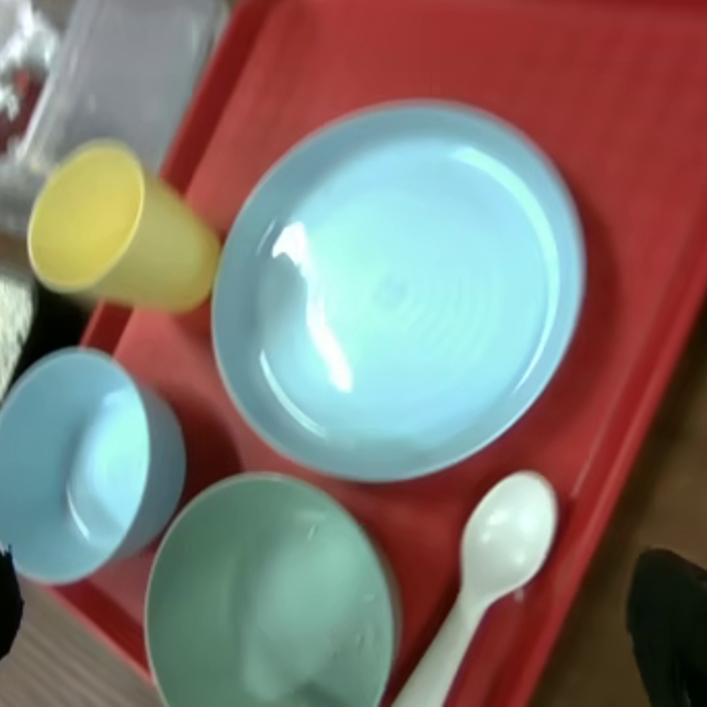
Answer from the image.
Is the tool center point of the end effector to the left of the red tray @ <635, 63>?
Yes.
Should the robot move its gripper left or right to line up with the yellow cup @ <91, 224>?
Left.
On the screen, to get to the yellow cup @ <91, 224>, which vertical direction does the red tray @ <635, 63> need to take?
Down.
